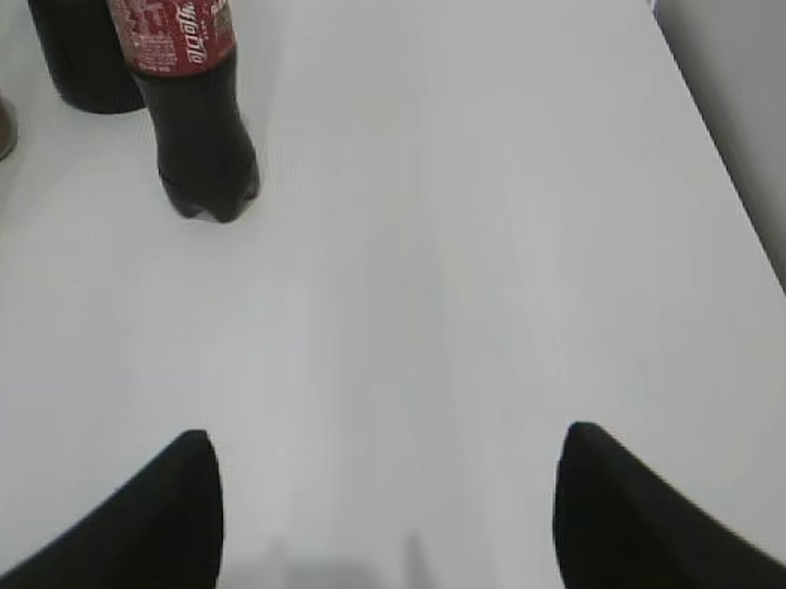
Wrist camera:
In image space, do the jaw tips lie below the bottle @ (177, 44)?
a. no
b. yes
b
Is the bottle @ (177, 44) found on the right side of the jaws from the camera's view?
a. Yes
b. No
b
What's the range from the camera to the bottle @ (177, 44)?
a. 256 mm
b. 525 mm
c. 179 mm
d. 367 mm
d
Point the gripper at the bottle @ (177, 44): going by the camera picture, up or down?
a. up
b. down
a
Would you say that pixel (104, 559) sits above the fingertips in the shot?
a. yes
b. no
b
